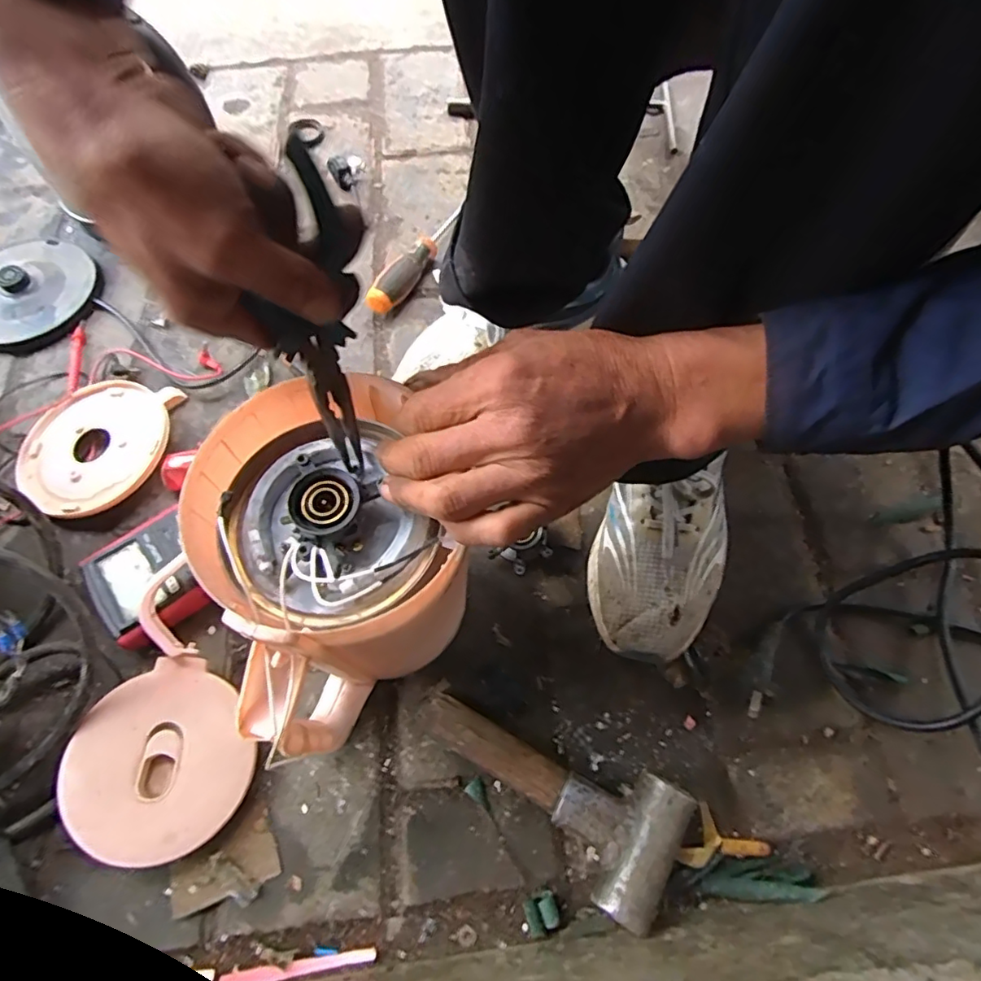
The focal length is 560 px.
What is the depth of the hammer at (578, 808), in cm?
39.9
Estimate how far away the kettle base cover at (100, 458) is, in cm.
52.8
